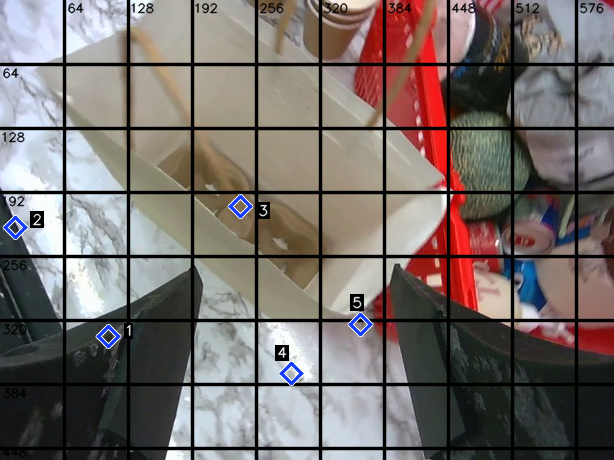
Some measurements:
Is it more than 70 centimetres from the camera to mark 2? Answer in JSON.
{"answer": false}

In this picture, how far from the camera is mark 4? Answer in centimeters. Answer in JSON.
{"answer_cm": 44.9}

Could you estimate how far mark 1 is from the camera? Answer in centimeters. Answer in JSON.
{"answer_cm": 8.5}

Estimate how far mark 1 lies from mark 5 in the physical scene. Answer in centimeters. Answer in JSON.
{"answer_cm": 42.1}

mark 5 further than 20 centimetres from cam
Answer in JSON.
{"answer": true}

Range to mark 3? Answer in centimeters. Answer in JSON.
{"answer_cm": 44.2}

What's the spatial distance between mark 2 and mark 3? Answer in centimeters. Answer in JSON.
{"answer_cm": 25.2}

